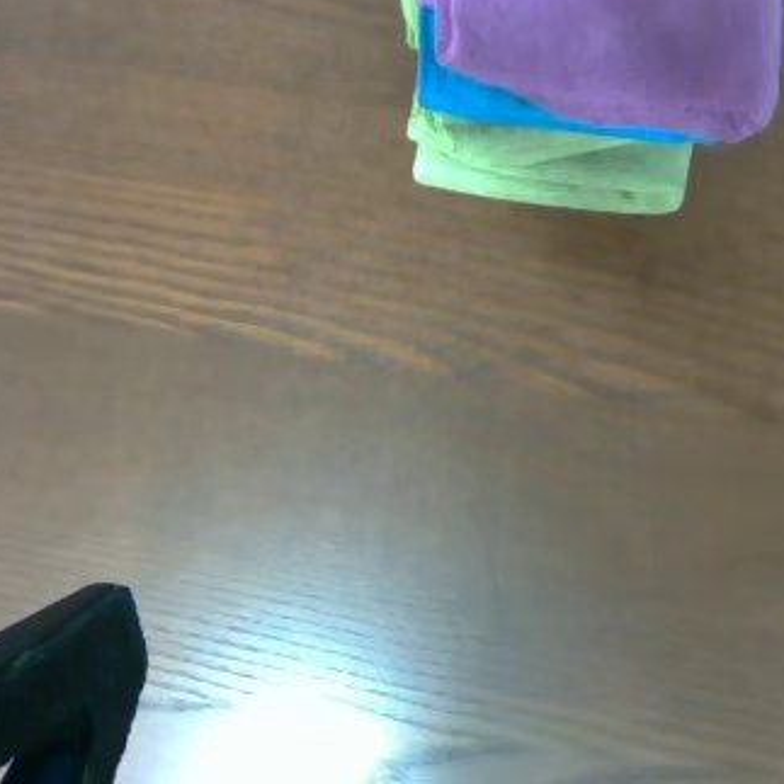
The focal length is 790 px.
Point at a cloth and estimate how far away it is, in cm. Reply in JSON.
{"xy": [612, 6], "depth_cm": 32.5}
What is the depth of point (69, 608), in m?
0.084
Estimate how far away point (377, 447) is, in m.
0.416
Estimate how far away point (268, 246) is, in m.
0.429
